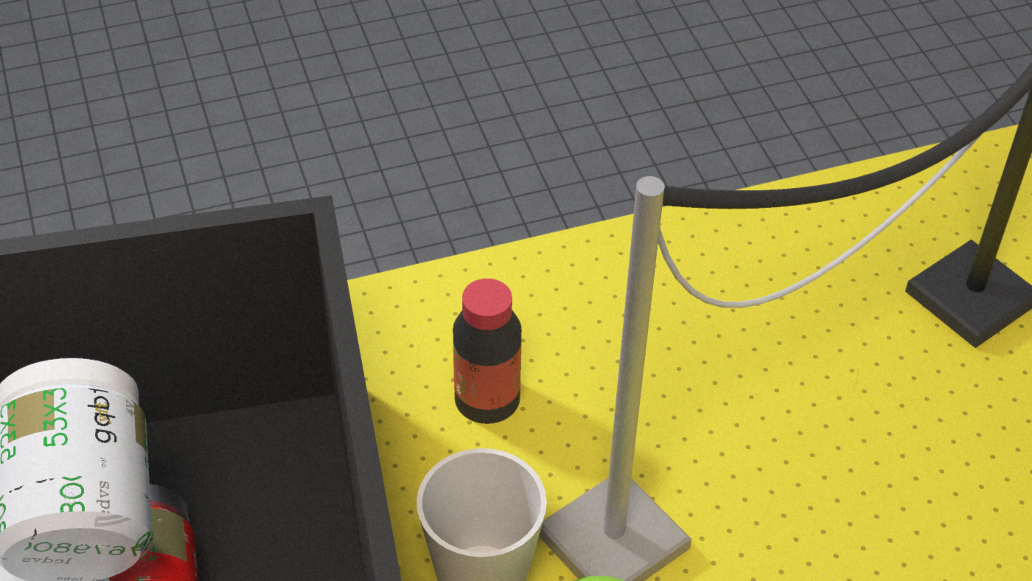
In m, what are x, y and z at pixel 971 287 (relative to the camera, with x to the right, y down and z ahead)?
(0.305, -0.002, 1.093)

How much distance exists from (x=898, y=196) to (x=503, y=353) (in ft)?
1.17

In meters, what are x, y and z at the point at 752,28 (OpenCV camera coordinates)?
(0.371, -0.410, 2.555)

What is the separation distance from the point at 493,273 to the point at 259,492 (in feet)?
0.76

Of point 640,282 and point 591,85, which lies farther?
point 591,85

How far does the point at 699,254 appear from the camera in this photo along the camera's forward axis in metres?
1.14

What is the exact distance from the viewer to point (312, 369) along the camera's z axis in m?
1.02

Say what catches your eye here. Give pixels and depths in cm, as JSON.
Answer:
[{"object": "bottle", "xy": [487, 353], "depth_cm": 98.4}]

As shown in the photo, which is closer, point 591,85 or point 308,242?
point 308,242

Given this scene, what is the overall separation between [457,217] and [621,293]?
1.18 m

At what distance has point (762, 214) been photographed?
116.0 cm

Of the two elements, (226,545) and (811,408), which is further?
(811,408)

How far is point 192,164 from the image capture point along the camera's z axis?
7.677 ft

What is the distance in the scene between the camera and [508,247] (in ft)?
3.73

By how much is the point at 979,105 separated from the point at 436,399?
63.77 inches

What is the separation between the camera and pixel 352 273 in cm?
220.5

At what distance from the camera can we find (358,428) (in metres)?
0.82

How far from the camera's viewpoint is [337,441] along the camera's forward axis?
1.02 metres
